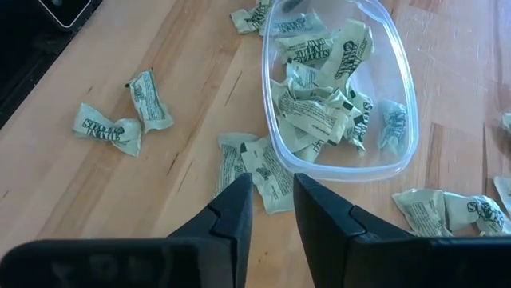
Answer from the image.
Q1. In this image, is the packet at 272,178 less than 10 cm from the tips of the fingers?
A. No
B. Yes
A1. B

Q2. Which horizontal and vertical shift centers the end effector on the pale wrapper at 93,126?
A. 12.9 cm left / 0.0 cm up
B. 12.9 cm right / 0.0 cm up
A2. A

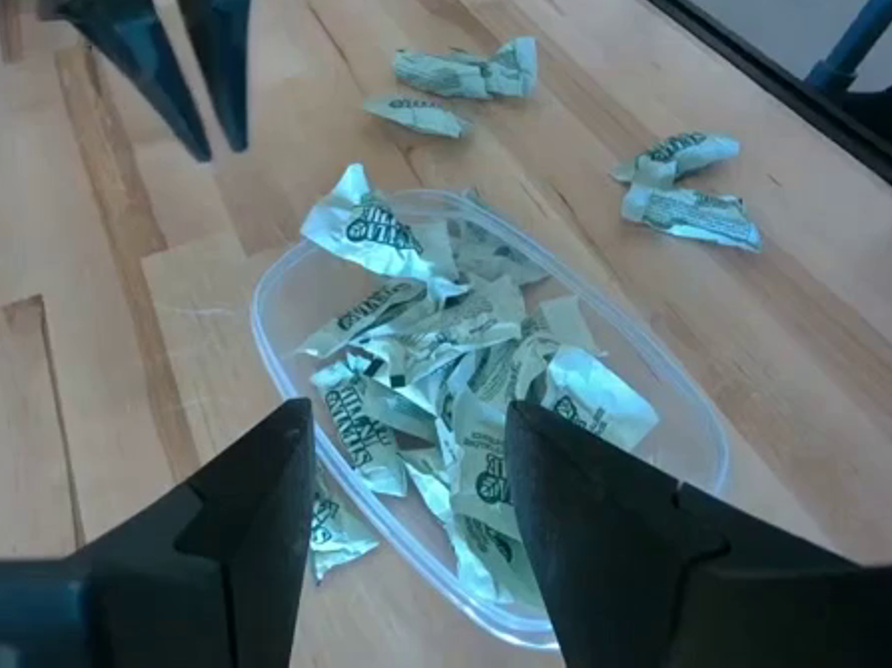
Q3. In this image, is the pale wrapper at 695,216 less than 9 cm from the tips of the fingers?
A. No
B. Yes
A3. A

Q4. Which horizontal and vertical shift centers the end effector on the packet at 354,226?
A4. 1.0 cm left / 0.9 cm up.

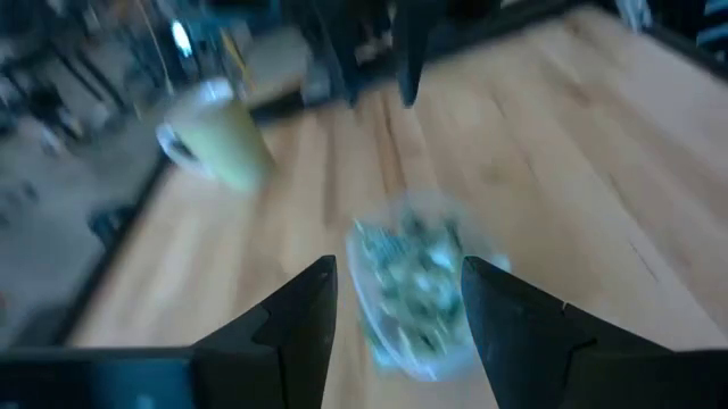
Q5. In this image, is the cream mug at 208,134 less than 80 cm from the tips of the fingers?
A. Yes
B. No
A5. A

